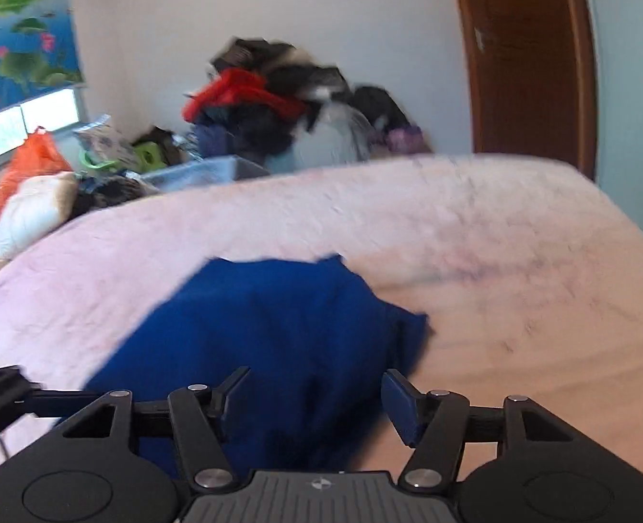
1. The orange bag @ (32, 161) is how far from the camera? Give it in meters. Return JSON.
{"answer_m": 0.92}
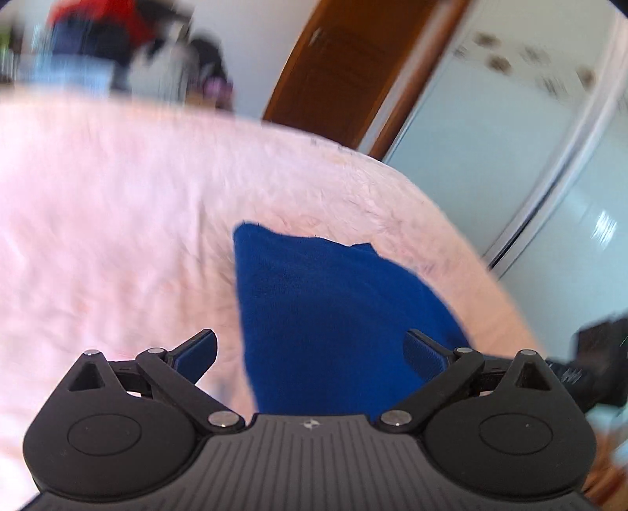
2. The pink bed @ (98, 216) is how far from the camera? Give it in meters. Return JSON.
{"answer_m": 0.17}
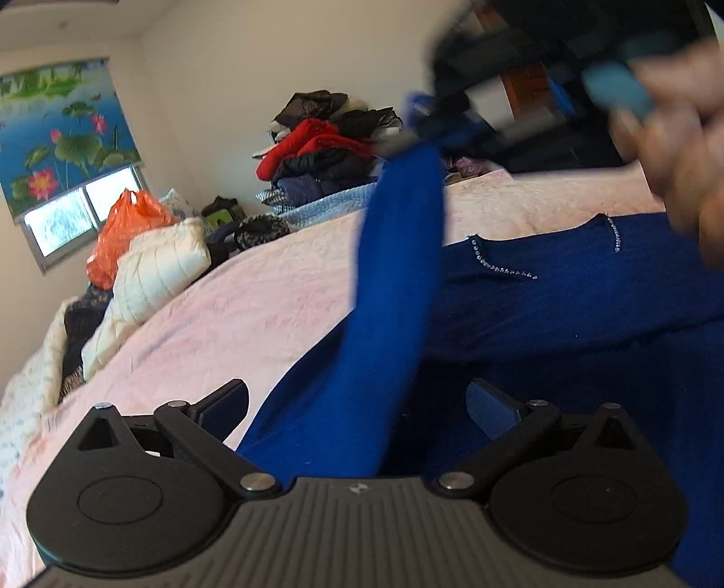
3. The orange plastic bag @ (121, 230) is how far from the camera? Give it in meters. Return JSON.
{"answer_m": 0.86}
